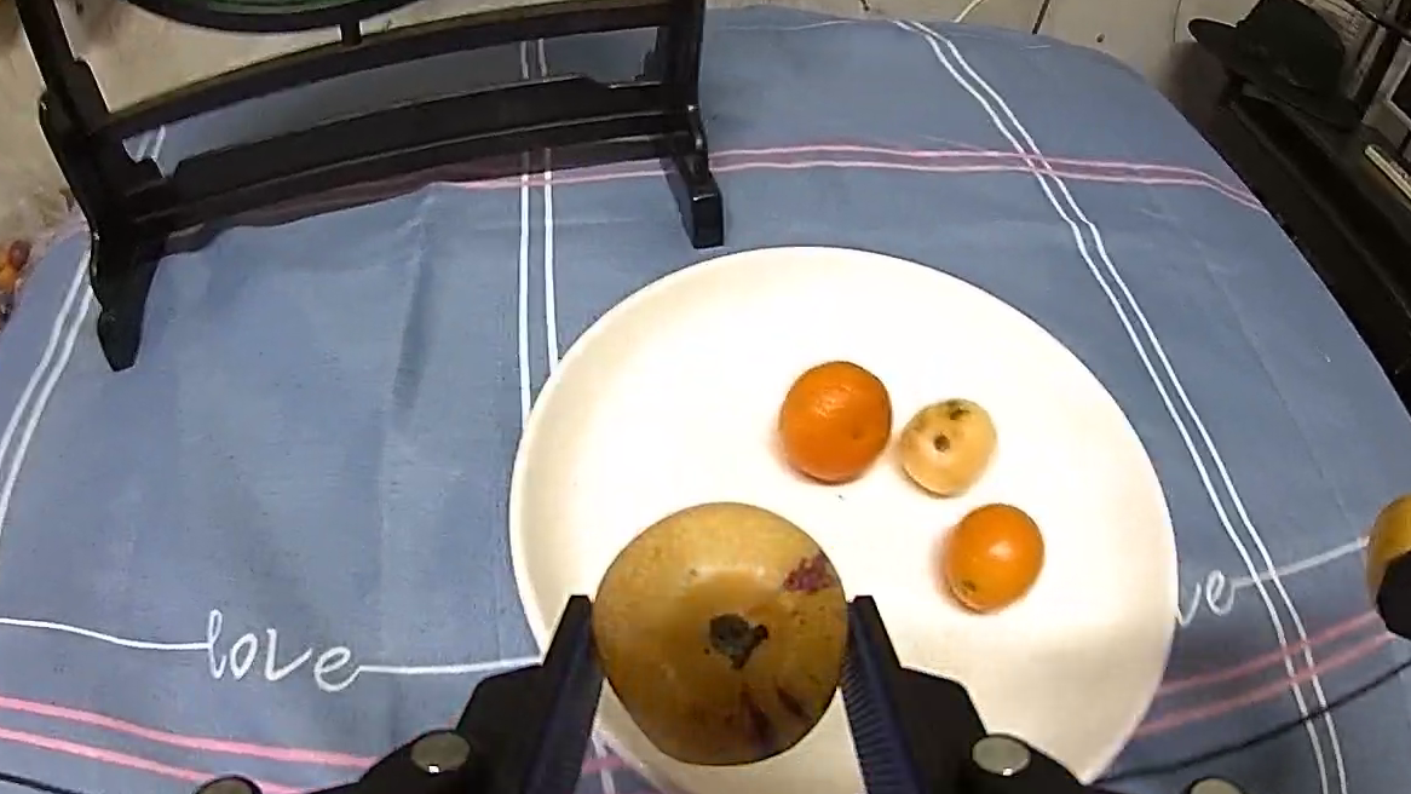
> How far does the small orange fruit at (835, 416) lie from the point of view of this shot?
Close to 26.7 cm.
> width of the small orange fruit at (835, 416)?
I'd put it at 4.2 cm.
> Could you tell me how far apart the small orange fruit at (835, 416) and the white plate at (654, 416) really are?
That's roughly 7.3 cm.
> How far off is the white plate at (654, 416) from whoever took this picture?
Close to 29.5 cm.
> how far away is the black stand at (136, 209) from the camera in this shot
The black stand at (136, 209) sits about 31.9 cm away.
